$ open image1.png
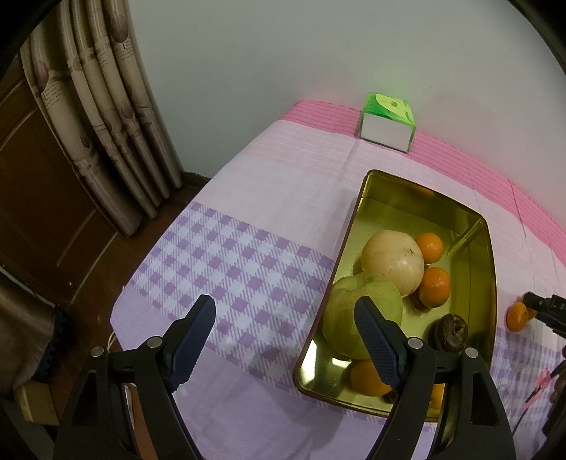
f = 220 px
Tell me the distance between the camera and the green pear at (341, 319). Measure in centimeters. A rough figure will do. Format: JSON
{"result_cm": 14}

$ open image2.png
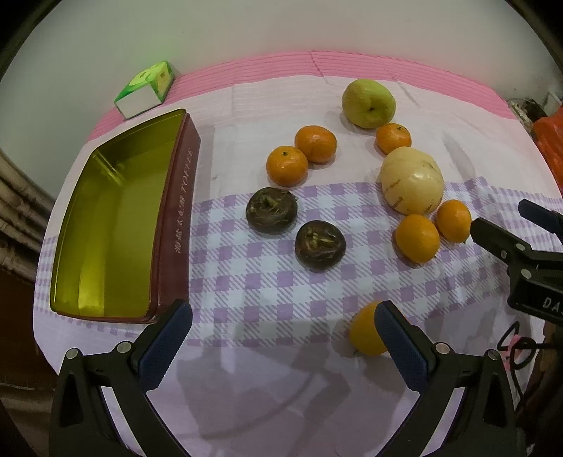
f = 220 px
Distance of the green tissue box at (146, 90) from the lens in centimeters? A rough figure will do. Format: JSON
{"result_cm": 28}

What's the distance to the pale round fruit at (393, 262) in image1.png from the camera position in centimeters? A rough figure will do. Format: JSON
{"result_cm": 17}

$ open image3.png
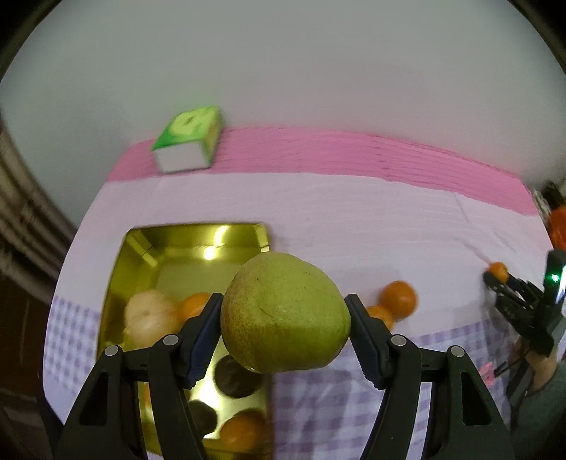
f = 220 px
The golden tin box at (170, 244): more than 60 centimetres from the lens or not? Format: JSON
{"result": false}

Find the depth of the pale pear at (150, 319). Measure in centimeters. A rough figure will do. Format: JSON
{"result_cm": 16}

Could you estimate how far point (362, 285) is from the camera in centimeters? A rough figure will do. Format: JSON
{"result_cm": 23}

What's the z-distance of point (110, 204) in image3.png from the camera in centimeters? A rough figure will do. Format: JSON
{"result_cm": 30}

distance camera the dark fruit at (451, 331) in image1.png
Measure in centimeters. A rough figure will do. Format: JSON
{"result_cm": 15}

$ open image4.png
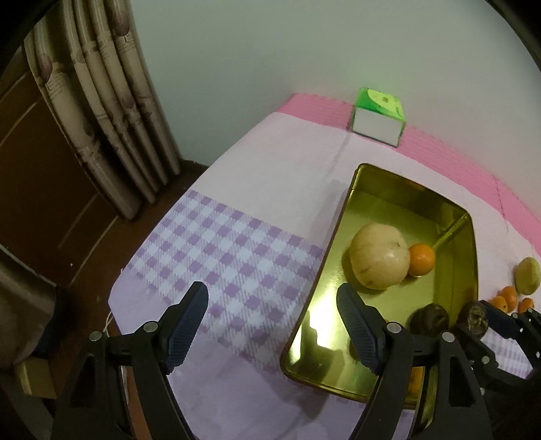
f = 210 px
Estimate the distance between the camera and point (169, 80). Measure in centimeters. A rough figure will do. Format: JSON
{"result_cm": 59}

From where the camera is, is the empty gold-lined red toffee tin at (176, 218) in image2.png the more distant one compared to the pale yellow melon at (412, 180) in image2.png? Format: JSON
{"result": true}

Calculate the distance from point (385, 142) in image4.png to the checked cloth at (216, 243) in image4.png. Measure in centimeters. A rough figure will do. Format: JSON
{"result_cm": 34}

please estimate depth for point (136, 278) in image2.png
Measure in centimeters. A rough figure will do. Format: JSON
{"result_cm": 18}

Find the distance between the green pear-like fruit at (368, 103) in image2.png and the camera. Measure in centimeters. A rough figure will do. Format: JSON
{"result_cm": 19}

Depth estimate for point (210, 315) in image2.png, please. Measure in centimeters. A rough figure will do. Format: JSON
{"result_cm": 16}

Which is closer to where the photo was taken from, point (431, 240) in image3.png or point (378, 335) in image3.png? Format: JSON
{"result": "point (378, 335) in image3.png"}

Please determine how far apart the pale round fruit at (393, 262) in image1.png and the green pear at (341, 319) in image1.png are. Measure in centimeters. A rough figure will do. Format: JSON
{"result_cm": 7}

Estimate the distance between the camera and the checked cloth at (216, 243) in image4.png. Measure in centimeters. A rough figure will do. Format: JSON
{"result_cm": 23}

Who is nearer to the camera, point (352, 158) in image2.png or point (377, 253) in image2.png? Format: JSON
{"result": "point (377, 253) in image2.png"}

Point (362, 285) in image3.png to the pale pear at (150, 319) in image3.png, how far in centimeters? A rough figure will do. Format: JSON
{"result_cm": 22}

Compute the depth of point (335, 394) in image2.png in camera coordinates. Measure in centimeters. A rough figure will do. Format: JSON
{"result_cm": 13}

